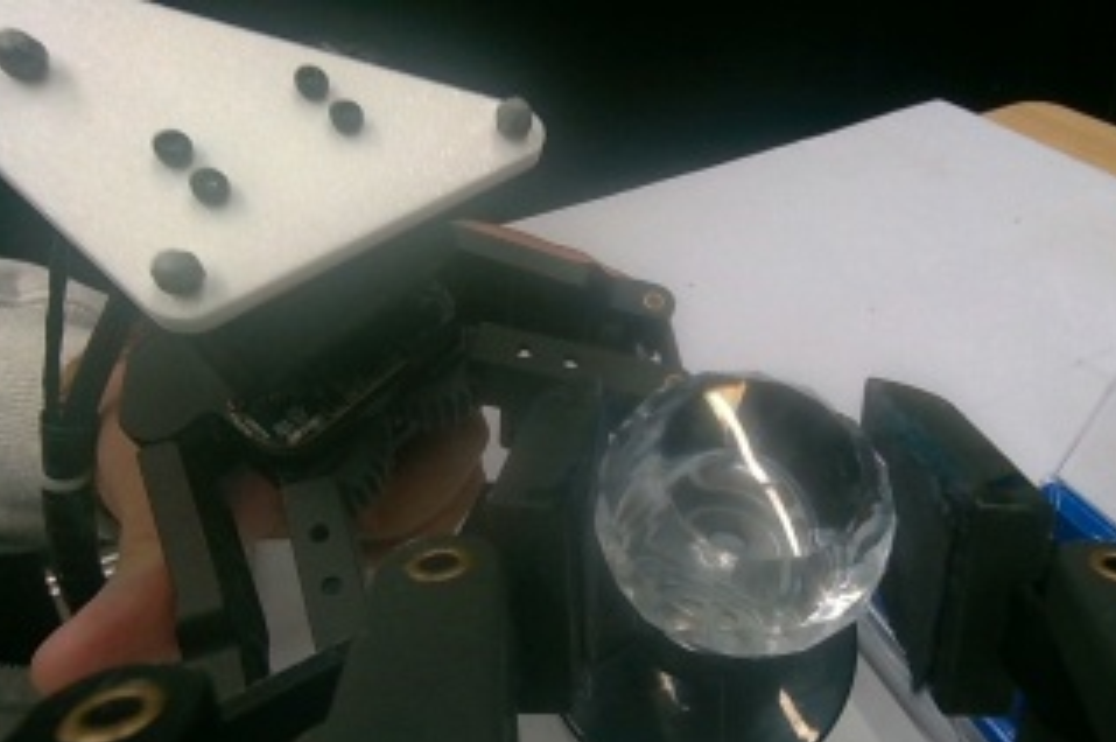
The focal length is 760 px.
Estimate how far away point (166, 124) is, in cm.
9.7
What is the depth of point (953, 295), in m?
0.38
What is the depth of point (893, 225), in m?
0.43
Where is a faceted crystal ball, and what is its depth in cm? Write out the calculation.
Location: (743, 516)
Edges: (745, 376), (745, 656)
Size in the image = 656 − 376 = 280 px
Physical size ≈ 3.3 cm
Depth = focal length × physical size ÷ size in the image = 760 × 3.3 ÷ 280 = 9.0 cm
